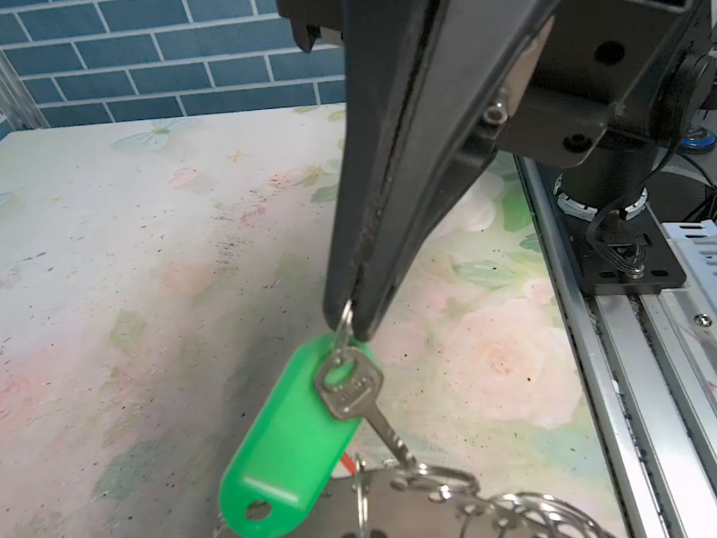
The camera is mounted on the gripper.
the key located at (348, 390) z-depth: 9.3 centimetres
distance between the key located at (348, 390) and the spot at pixel (132, 450): 24.6 centimetres
more distant of the spot at pixel (120, 475) / the spot at pixel (304, 109): The spot at pixel (304, 109)
closer to camera (the spot at pixel (369, 77) vs the spot at pixel (707, 331)): The spot at pixel (369, 77)
the spot at pixel (132, 450) distance to camera: 27.4 centimetres
foreground pick, the spot at pixel (653, 504) vs the spot at pixel (58, 489): The spot at pixel (653, 504)
